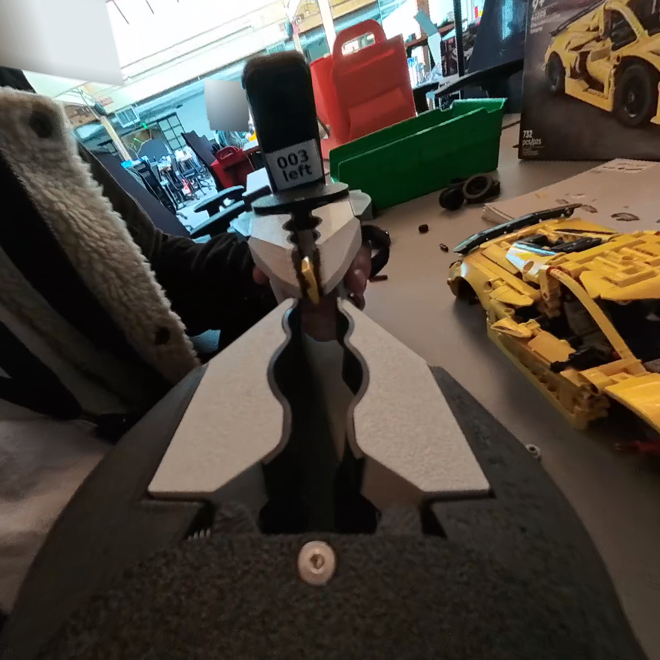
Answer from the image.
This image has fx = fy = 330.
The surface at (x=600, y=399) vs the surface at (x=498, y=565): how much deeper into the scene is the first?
13.2 centimetres
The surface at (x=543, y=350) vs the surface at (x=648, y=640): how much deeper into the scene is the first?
7.5 centimetres
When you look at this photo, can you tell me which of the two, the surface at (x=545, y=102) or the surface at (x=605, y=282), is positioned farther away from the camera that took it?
the surface at (x=545, y=102)
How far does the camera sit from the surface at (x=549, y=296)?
21.9 centimetres
